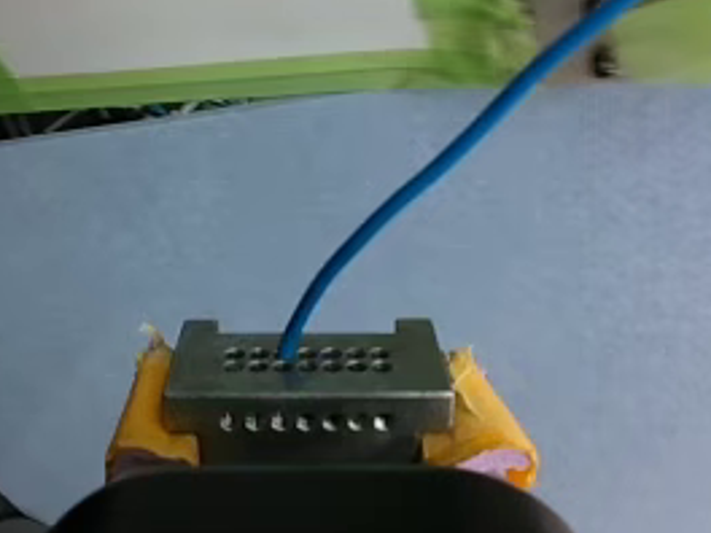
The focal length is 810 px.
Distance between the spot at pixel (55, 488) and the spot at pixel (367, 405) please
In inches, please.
25.3 inches
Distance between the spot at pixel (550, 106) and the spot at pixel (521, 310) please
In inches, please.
6.0 inches
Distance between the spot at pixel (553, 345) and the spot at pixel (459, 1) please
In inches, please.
10.4 inches
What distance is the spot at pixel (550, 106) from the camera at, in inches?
16.2 inches
